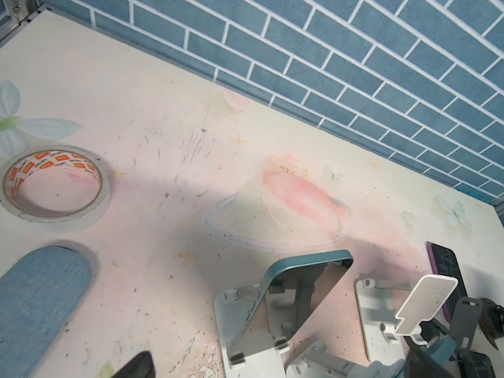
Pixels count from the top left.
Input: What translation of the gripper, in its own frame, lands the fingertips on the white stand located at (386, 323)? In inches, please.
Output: 5.8 inches right; 7.2 inches down; 6.9 inches forward
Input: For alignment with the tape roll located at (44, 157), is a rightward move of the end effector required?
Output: no
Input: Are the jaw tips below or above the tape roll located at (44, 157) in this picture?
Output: below
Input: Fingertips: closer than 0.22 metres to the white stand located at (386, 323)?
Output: no
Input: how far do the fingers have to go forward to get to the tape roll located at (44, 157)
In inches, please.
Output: 8.7 inches
